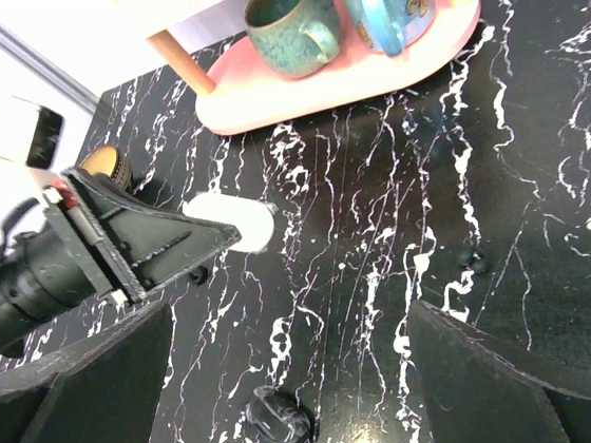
What's the forward offset of the light blue mug at (388, 25) from the fingertips along the tool axis? Measure in inches.
Answer: 12.9 inches
Where is the green mug at (292, 34) left-right relative to the gripper fingers, and how far? Measure in inches.
Answer: Right 0.2 inches
Compute the distance along the gripper's forward axis from the finger tips to the green mug at (292, 34). Measure in inches.
Answer: 15.7 inches
Where does the light blue mug at (388, 25) sit, left or right, with respect to the gripper?
Answer: Right
